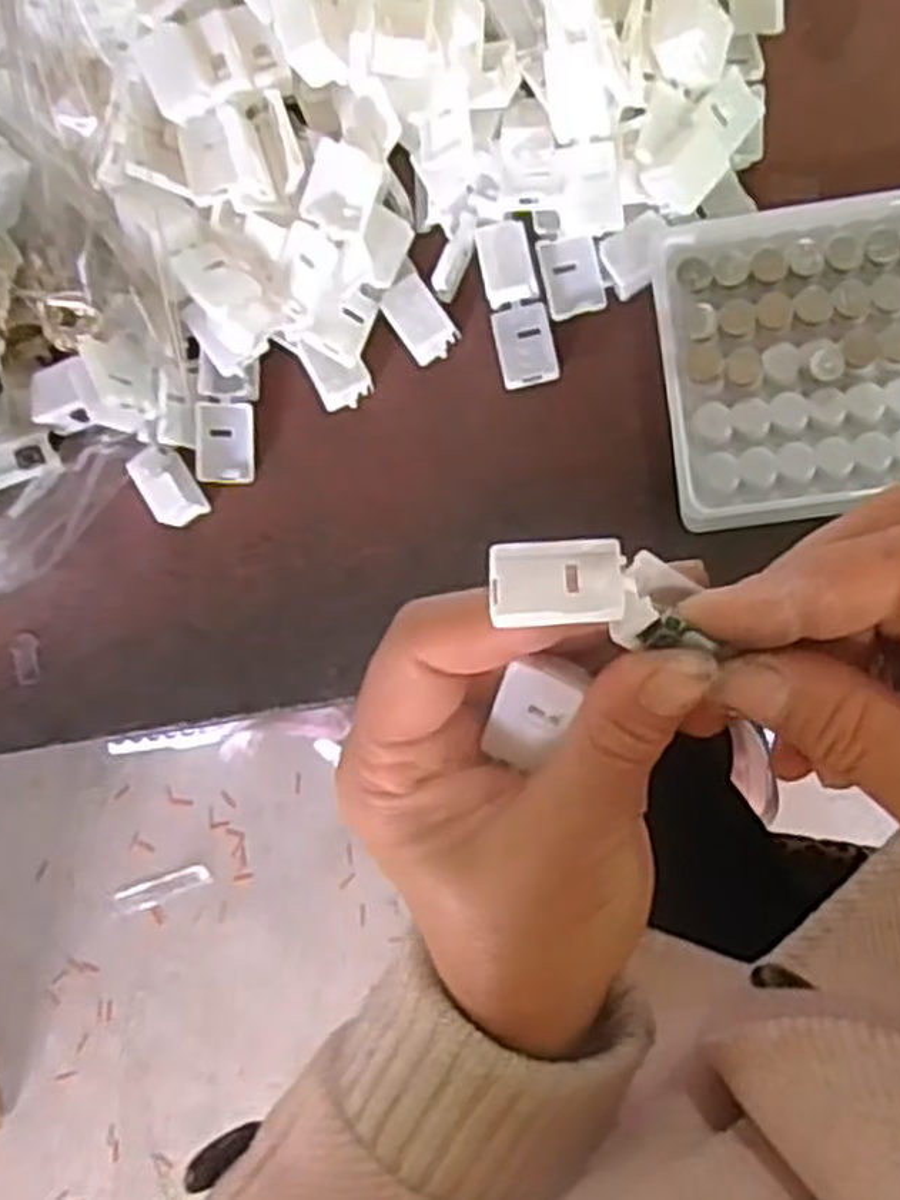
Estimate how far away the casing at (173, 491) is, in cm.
35.9
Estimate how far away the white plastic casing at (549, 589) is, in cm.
21.3
